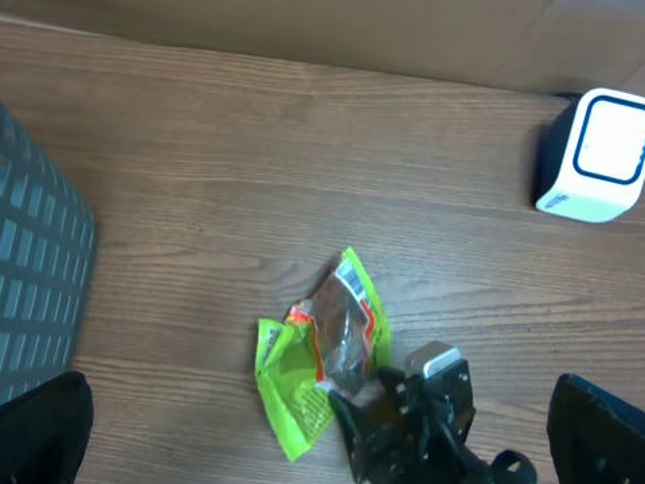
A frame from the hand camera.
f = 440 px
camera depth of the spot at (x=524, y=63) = 513 mm
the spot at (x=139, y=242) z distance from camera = 477 mm
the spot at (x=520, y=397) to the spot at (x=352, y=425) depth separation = 85 mm
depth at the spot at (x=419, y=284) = 486 mm
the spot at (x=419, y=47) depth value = 508 mm
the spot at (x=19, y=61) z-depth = 523 mm
